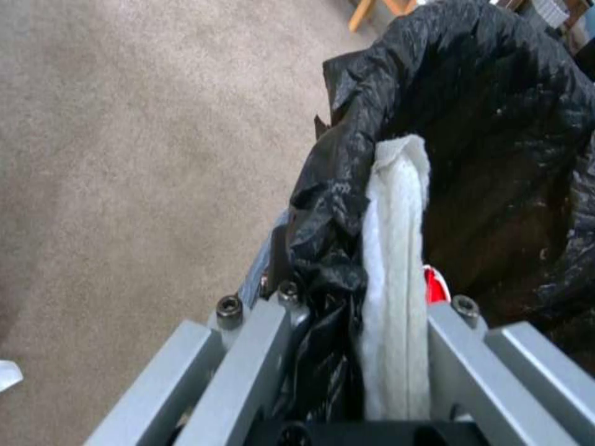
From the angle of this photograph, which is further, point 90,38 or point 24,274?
point 90,38

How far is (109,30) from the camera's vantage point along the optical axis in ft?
2.019

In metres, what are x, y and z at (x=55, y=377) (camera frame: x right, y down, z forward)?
(-0.302, 0.147, 0.379)

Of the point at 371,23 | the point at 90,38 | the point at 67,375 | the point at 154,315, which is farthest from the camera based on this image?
the point at 371,23

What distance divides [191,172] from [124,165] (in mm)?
114

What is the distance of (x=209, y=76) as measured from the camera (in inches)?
27.70

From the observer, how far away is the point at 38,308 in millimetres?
395

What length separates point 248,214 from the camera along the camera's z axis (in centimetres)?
61.2

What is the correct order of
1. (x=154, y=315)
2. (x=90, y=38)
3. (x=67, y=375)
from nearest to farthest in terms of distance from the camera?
(x=67, y=375) < (x=154, y=315) < (x=90, y=38)

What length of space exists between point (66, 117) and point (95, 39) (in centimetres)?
16.0

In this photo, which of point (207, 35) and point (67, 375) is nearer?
point (67, 375)

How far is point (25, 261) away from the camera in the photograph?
0.407 m

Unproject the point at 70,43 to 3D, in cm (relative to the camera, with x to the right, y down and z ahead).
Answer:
(-41.8, -24.7, 56.2)

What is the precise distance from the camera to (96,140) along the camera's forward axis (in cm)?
51.6

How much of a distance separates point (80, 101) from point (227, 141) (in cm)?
26.3

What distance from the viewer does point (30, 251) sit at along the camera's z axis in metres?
0.414

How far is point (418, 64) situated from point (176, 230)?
0.468 m

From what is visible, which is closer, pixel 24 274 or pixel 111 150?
pixel 24 274

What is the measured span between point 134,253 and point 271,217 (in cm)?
26.0

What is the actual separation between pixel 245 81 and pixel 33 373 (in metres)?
0.593

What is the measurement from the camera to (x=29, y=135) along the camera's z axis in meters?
0.468

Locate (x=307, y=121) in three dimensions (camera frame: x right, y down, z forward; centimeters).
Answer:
(3.0, -20.1, 81.9)

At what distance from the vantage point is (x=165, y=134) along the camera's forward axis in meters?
0.587
